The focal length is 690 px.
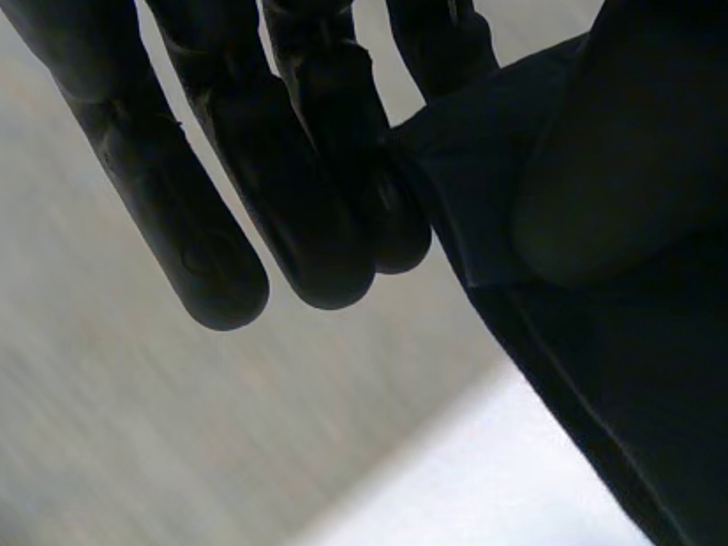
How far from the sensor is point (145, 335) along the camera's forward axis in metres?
0.58

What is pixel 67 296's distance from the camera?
0.57 metres

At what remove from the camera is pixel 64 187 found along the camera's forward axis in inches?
22.33

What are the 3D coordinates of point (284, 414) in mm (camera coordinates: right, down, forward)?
(-69, 124, 603)

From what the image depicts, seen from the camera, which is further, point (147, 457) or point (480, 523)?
point (147, 457)

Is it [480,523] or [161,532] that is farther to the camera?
[161,532]

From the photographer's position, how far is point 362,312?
604mm

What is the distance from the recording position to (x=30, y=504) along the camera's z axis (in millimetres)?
584

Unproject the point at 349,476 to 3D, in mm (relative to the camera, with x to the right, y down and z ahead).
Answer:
(-12, 183, 614)

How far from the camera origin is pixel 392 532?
519 mm

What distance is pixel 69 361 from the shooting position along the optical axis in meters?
0.58

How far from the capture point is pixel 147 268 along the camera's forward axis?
58.0cm

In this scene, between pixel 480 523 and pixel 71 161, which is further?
pixel 71 161

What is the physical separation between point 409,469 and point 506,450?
117mm

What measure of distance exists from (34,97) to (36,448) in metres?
0.28

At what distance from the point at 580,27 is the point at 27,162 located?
0.47 meters

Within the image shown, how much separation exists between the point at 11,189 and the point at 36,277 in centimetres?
7.1

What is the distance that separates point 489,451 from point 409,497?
0.08 metres

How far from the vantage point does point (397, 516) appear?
535mm

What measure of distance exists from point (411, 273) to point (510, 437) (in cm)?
16.9

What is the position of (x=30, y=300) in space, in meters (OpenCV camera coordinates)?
(-0.267, 0.023, 0.571)
